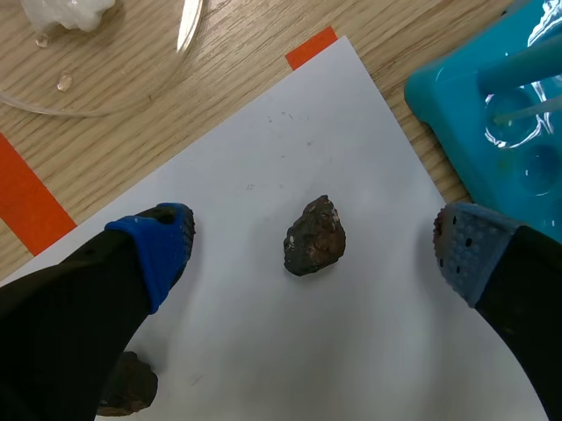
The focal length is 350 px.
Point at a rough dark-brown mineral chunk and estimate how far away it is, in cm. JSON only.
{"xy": [314, 241], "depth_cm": 10.9}
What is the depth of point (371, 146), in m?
0.126
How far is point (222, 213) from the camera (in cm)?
12.7
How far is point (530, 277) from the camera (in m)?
0.078
